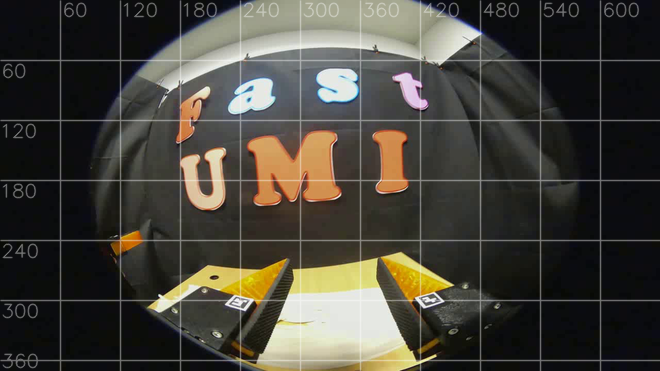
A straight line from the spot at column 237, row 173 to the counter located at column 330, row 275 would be sixty-one centimetres long.
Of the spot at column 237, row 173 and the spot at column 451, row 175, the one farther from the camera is the spot at column 451, row 175.
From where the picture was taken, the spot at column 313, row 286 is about fifty-three centimetres away.
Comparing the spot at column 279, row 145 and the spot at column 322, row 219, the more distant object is the spot at column 322, row 219.
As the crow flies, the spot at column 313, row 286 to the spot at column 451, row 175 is eighty-seven centimetres.
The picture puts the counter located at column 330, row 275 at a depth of sixty-one centimetres.
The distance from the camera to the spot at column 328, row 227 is sixty-seven centimetres.
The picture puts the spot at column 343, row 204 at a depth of sixty-six centimetres.
